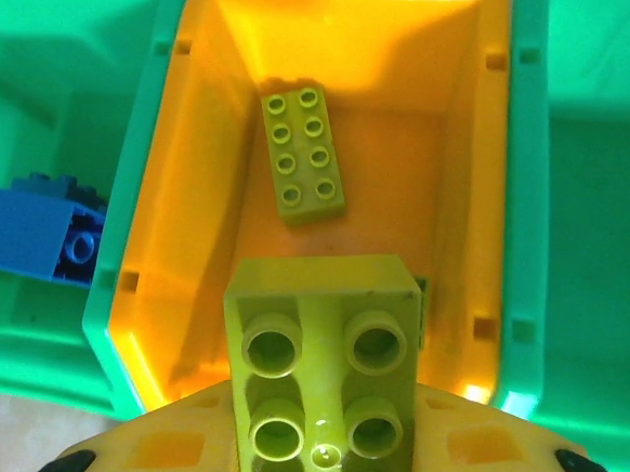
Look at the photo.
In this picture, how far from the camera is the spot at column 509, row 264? Approx. 125 mm
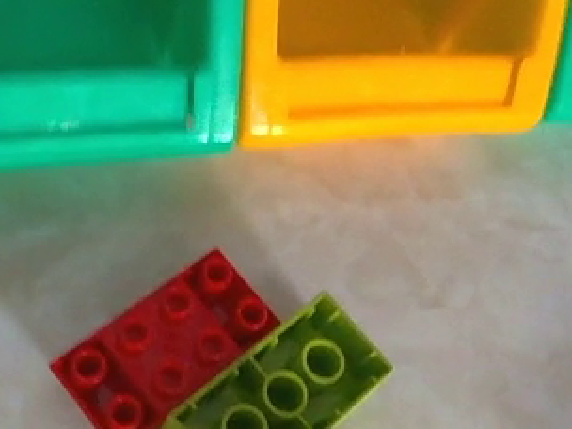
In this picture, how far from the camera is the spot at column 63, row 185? Approx. 247 mm
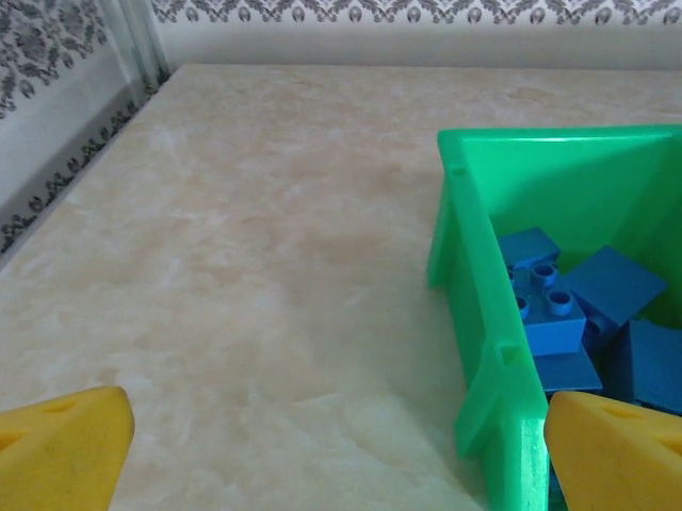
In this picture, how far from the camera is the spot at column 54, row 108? Approx. 381 mm
